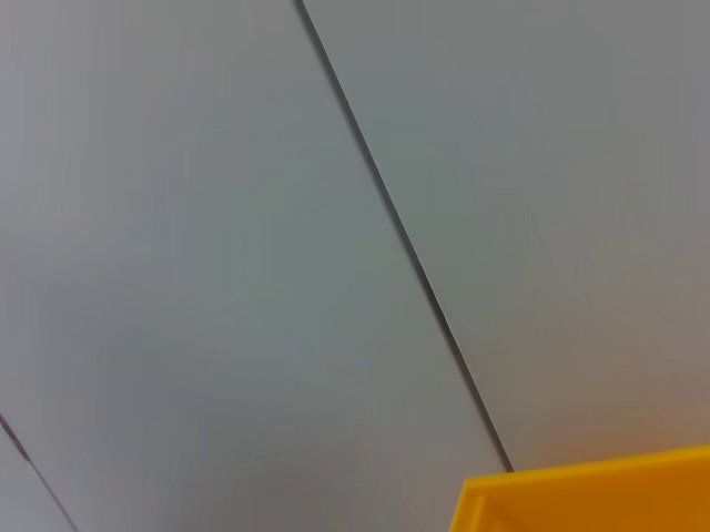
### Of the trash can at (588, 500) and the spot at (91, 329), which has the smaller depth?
The trash can at (588, 500)

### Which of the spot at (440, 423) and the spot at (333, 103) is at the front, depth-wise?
The spot at (333, 103)

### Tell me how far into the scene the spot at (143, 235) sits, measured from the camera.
0.412 metres

